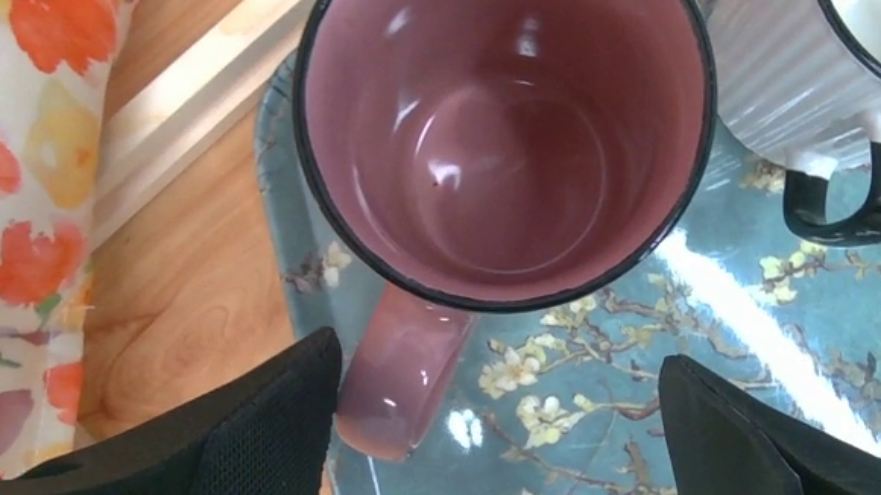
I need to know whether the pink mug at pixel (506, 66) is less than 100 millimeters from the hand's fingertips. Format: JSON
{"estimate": true}
